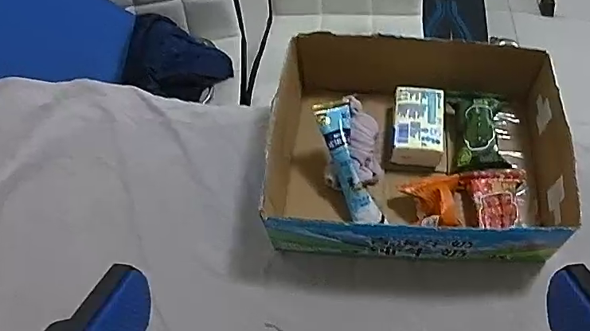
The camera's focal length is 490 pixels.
- Sorting by position in the frame with the highest in the image listed first, which of the orange packet at (435, 200) or the tissue pack comes first?
- the tissue pack
- Which is safer from a crop that removes the bottom part of the photo, the orange packet at (435, 200) or the green packet at (478, 130)?
- the green packet
